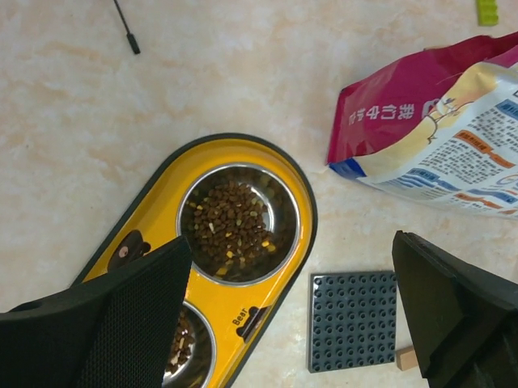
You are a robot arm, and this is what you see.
Gripper fingertips — closer to the bag seen at (x=483, y=128) or the dark grey studded baseplate seen at (x=353, y=309)?
the bag
